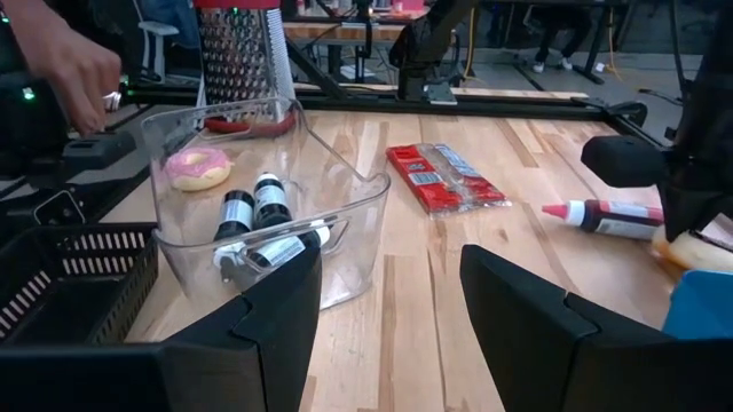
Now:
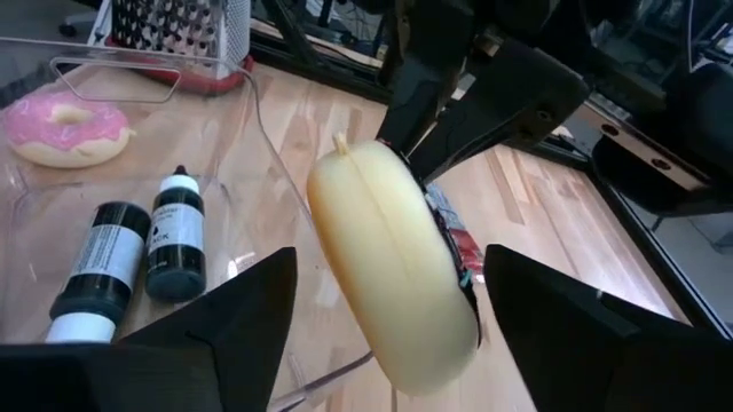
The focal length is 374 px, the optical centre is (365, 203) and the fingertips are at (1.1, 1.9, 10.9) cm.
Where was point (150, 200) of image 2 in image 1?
[251, 189]
